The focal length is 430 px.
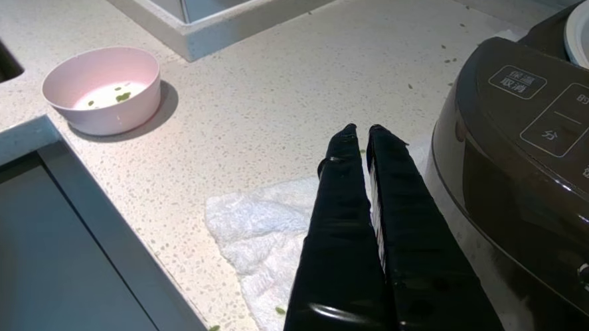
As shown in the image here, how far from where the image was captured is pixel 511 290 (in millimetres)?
176

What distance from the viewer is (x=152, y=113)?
47.8cm

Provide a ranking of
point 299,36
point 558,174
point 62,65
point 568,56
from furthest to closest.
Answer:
point 299,36 → point 62,65 → point 568,56 → point 558,174

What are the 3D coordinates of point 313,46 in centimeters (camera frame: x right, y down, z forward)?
(2.5, -16.3, 58.0)

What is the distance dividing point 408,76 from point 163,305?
0.648 meters

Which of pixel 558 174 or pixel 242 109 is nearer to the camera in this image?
pixel 558 174

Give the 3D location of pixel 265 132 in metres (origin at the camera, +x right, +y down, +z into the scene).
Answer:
(-0.030, -0.035, 0.459)

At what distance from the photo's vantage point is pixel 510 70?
0.189 meters

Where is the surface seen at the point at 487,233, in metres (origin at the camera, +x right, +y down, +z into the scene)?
(0.082, 0.029, 0.176)

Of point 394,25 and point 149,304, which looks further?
point 149,304

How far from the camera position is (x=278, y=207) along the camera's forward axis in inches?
14.33

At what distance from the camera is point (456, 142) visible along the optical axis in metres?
0.187

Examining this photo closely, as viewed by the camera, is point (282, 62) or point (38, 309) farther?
point (38, 309)

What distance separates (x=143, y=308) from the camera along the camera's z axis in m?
0.828

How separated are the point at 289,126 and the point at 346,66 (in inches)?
5.28

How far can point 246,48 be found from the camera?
581mm

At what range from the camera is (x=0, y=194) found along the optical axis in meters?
0.532

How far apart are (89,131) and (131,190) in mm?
93

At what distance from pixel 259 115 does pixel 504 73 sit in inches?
12.71

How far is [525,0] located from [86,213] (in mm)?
693

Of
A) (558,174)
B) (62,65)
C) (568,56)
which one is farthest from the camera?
(62,65)

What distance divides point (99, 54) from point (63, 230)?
261mm

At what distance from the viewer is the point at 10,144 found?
0.495 metres
